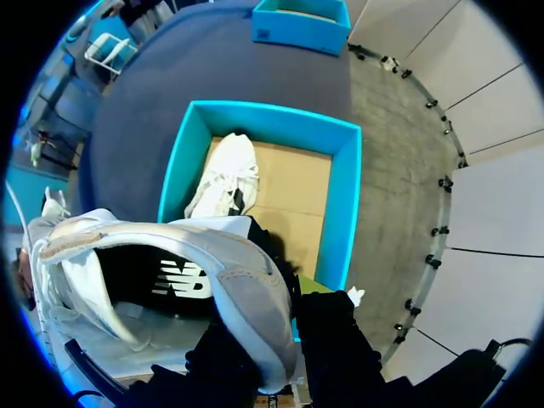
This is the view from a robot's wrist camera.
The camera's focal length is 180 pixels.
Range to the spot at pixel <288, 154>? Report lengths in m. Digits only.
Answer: 0.39
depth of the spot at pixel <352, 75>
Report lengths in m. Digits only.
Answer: 1.30
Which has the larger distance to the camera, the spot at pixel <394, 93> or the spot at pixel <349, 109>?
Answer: spot at pixel <394, 93>
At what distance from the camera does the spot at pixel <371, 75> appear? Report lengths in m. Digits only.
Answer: 1.33
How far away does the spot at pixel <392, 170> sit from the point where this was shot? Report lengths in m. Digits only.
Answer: 1.28
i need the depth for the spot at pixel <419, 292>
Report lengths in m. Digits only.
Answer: 1.26
